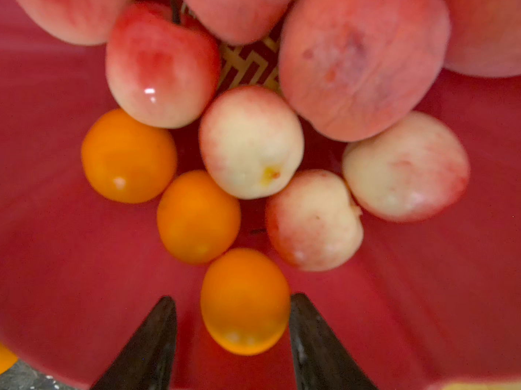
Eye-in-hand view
| end effector lateral offset to the red scalloped fruit bowl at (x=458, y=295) (m) | right by 0.076 |
| the orange fruit at (x=198, y=210) sideways distance from gripper (m) | left by 0.013 |
| in-hand camera vertical offset from the gripper axis to the red scalloped fruit bowl (m) | up by 0.014 |
| the orange fruit at (x=198, y=210) above/below tool axis (wrist cam) (m) | up by 0.037 |
| gripper approach offset of the orange fruit at (x=198, y=210) (m) | 0.008 |
